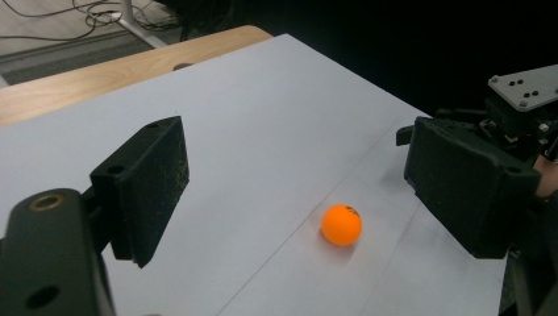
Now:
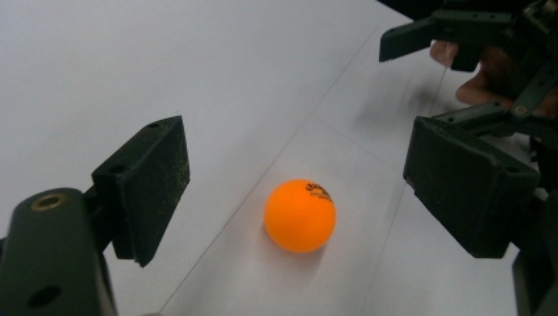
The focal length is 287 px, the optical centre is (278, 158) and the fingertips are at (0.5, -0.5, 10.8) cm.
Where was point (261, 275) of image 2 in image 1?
[316, 256]
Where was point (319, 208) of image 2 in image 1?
[352, 218]
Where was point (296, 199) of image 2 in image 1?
[340, 213]
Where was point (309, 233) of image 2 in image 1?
[346, 233]
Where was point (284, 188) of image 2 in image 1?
[333, 208]
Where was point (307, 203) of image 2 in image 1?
[345, 215]
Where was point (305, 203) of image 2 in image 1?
[345, 215]
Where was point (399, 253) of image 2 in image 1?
[403, 260]
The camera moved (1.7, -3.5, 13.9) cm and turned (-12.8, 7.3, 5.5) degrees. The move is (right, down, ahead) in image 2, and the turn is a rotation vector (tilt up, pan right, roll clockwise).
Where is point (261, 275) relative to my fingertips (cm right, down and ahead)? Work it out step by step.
In image 1: (316, 256)
Lens distortion: small
Corrected for the turn = (316, 256) rotated by (12.8, -7.3, -5.5) degrees = (284, 186)
Parallax in y = 186 - 275 = -89 px
Pixels from centre = 186 - 158 = 28 px
Depth = (focal length * move down - pixels from centre * move ahead) / parallax = (287 * (-3.5) - 28 * 13.9) / (-89) = (-1004.5 - 389.2) / (-89) = -1393.7 / (-89) = 15.7 cm
Right of the camera = (x - centre x) * depth / focal length = (261 - 278) * 15.7 / 287 = -0.9 cm
Down from the camera = (y - centre y) * depth / focal length = (275 - 158) * 15.7 / 287 = 6.4 cm
Offset = (right, down, depth) - fingertips = (-0.9, 6.4, 15.7) - (0.5, -0.5, 10.8) = (-1.4, 6.9, 4.9) cm
Between the fingers? no
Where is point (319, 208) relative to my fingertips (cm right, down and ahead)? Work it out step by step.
In image 1: (352, 218)
Lens distortion: small
Corrected for the turn = (352, 218) rotated by (12.8, -7.3, -5.5) degrees = (315, 147)
Parallax in y = 147 - 208 = -61 px
Pixels from centre = 147 - 158 = -11 px
Depth = (focal length * move down - pixels from centre * move ahead) / parallax = (287 * (-3.5) - (-11) * 13.9) / (-61) = (-1004.5 - (-152.9)) / (-61) = -851.6 / (-61) = 14.0 cm
Right of the camera = (x - centre x) * depth / focal length = (319 - 278) * 14.0 / 287 = 2.0 cm
Down from the camera = (y - centre y) * depth / focal length = (208 - 158) * 14.0 / 287 = 2.4 cm
Offset = (right, down, depth) - fingertips = (2.0, 2.4, 14.0) - (0.5, -0.5, 10.8) = (1.5, 2.9, 3.2) cm
Between the fingers? no
